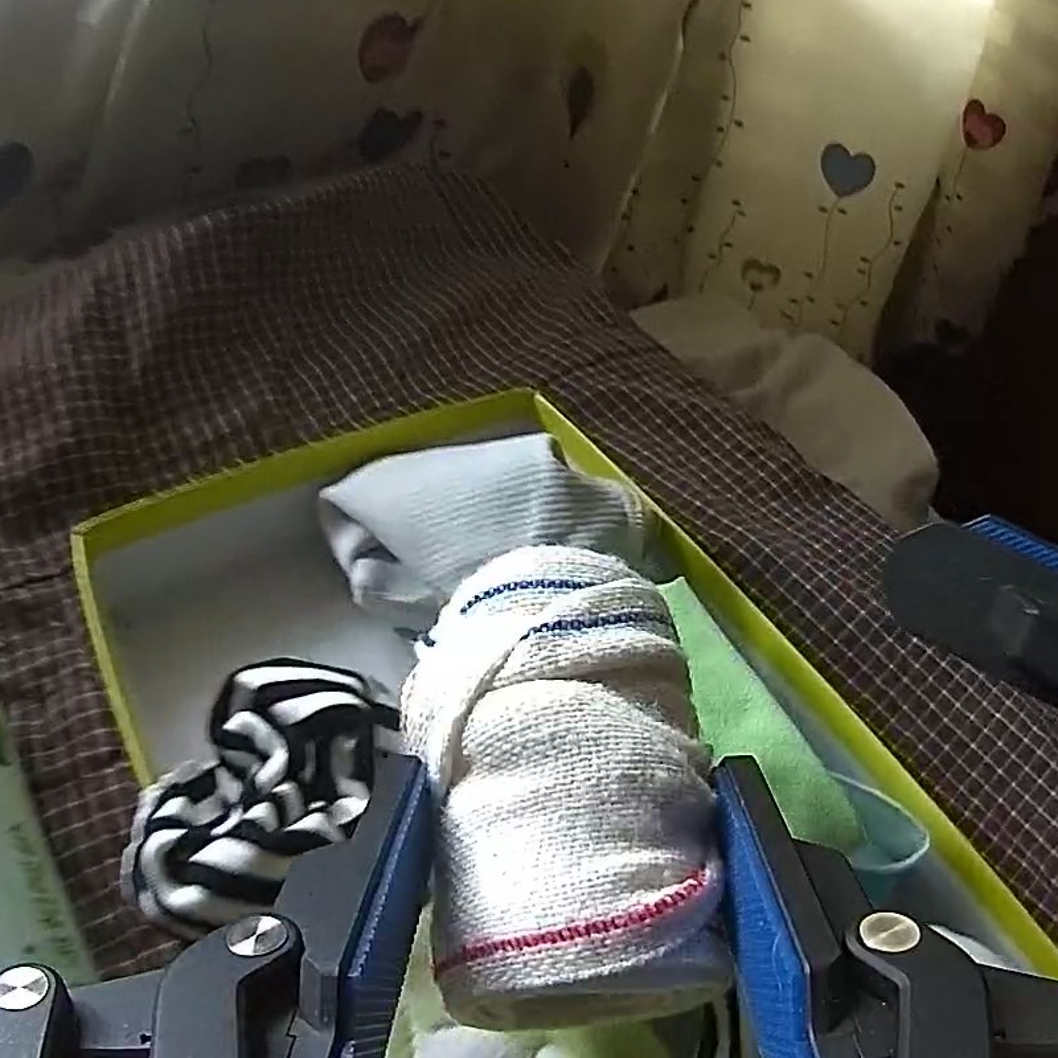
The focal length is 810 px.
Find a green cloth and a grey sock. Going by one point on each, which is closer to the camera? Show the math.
Green cloth: at (751, 717), depth ≈ 17.6 cm
Grey sock: at (463, 519), depth ≈ 20.3 cm
Depths: 17.6 < 20.3
Closer to the camera: green cloth
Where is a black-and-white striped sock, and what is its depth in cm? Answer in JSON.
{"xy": [265, 798], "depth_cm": 14.0}
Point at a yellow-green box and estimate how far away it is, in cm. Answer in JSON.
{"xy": [105, 638], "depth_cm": 17.3}
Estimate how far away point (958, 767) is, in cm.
22.8
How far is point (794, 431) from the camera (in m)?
0.557
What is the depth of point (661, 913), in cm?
9.5
